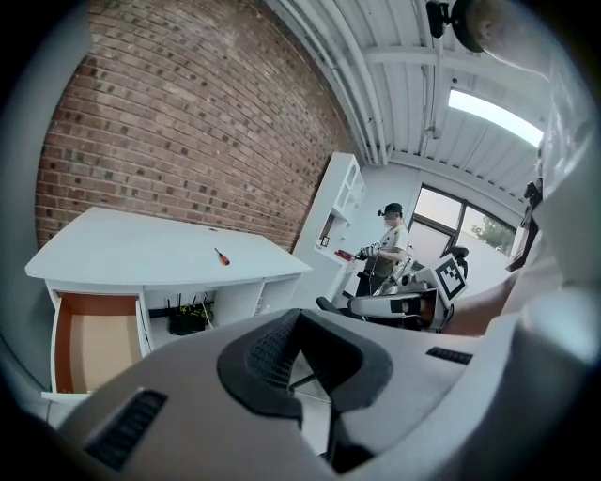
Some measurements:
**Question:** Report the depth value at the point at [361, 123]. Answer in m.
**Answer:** I'd estimate 1.601 m.

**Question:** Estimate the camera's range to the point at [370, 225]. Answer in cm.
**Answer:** 240.0 cm or so.

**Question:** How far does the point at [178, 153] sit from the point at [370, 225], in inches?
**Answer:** roughly 106.0 in

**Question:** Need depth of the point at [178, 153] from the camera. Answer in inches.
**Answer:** Depth: 23.0 in.

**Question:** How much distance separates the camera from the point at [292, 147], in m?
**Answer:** It's roughly 1.163 m from the lens.

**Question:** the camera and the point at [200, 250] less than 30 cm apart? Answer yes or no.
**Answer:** No

